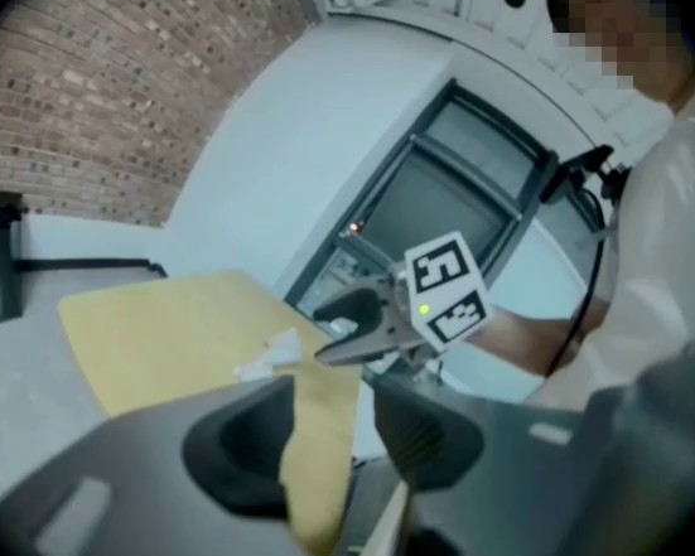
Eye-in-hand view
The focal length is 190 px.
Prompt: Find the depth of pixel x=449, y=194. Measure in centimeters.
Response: Around 120.8 cm

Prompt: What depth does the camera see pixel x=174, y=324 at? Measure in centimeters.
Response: Around 31.4 cm

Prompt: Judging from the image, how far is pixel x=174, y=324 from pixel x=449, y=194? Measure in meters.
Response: Around 1.577 m

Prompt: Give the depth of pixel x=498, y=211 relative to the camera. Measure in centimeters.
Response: Around 114.7 cm

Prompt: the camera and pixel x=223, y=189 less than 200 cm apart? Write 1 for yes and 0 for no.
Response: 1

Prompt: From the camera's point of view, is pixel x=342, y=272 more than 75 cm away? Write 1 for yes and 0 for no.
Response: 1

